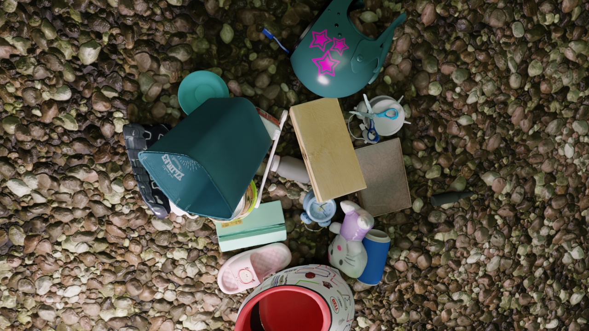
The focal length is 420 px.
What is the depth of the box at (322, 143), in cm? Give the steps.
Edge pixels: (312, 100), (341, 196)
Actual size across the view ≈ 25.2 cm
Size in pixels = √((341 − 312)² + (196 − 100)²) = 100 px
Distance from the camera = focal length × actual size / size in pixels = 420 × 25.2 / 100 = 105.8 cm
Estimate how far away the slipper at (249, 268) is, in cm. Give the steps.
Edge pixels: (217, 281), (291, 254)
Actual size across the view ≈ 22.1 cm
Size in pixels = √((291 − 217)² + (281 − 254)²) = 79 px
Distance from the camera = focal length × actual size / size in pixels = 420 × 22.1 / 79 = 117.5 cm
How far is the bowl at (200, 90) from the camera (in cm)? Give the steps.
Edge pixels: (178, 102), (224, 81)
Actual size across the view ≈ 12.5 cm
Size in pixels = √((224 − 178)² + (102 − 81)²) = 51 px
Distance from the camera = focal length × actual size / size in pixels = 420 × 12.5 / 51 = 102.9 cm
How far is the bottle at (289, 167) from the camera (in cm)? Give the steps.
Edge pixels: (270, 168), (309, 179)
Actual size across the view ≈ 10.9 cm
Size in pixels = √((309 − 270)² + (179 − 168)²) = 41 px
Distance from the camera = focal length × actual size / size in pixels = 420 × 10.9 / 41 = 111.7 cm
